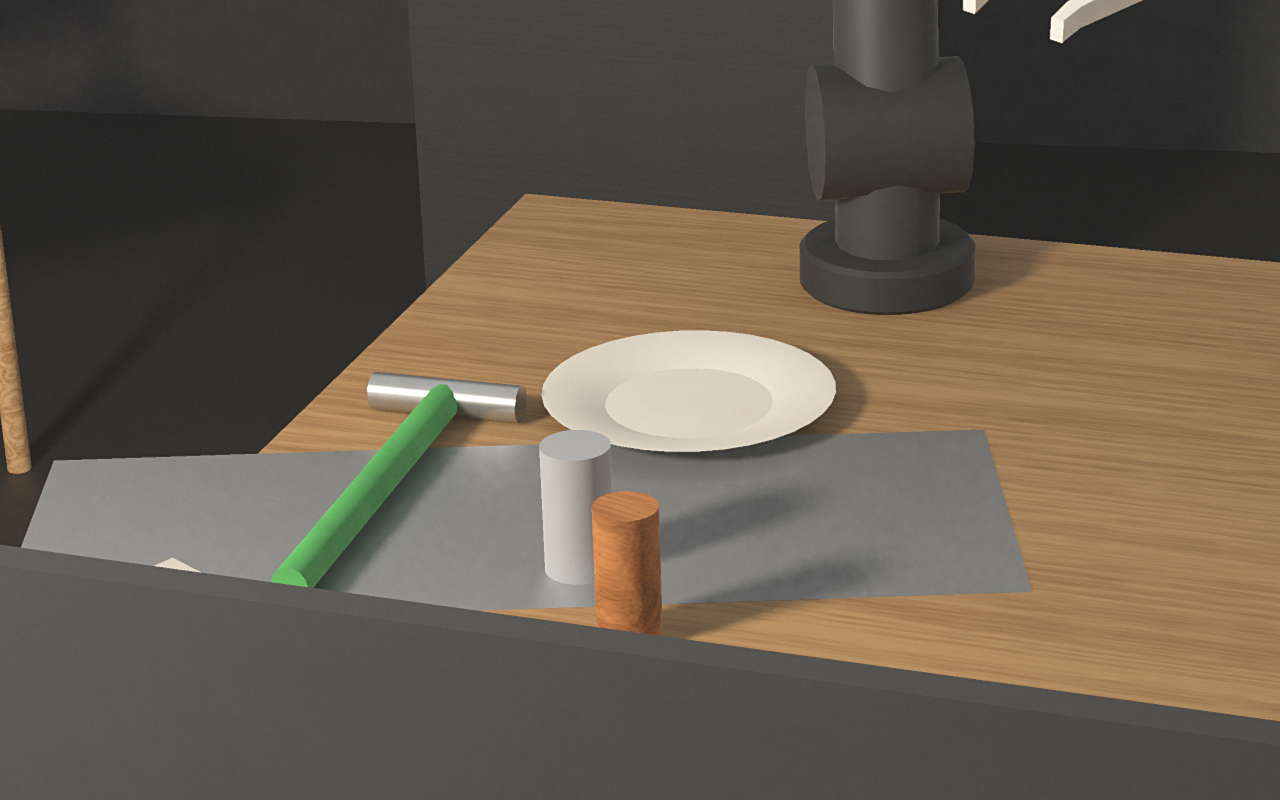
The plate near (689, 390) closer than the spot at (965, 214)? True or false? true
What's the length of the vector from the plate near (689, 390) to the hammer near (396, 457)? 24 cm
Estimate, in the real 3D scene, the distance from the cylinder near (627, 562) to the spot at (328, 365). 205 cm
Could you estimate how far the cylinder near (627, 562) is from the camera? 172 cm
